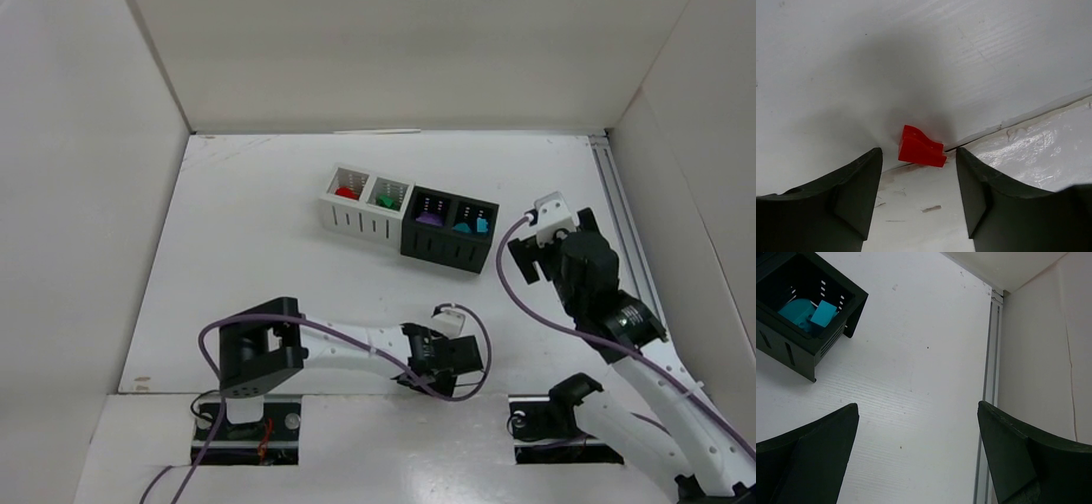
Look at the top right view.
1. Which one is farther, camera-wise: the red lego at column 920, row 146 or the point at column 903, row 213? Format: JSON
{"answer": "point at column 903, row 213"}
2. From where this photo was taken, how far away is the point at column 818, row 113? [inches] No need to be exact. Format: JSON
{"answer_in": 5}
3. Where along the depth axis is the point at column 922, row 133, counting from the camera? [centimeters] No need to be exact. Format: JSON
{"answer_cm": 14}
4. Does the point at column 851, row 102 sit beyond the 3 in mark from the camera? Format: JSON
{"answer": true}
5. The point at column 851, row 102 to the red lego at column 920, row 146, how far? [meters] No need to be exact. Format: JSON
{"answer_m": 0.05}
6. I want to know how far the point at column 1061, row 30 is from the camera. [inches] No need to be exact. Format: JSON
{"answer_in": 5}
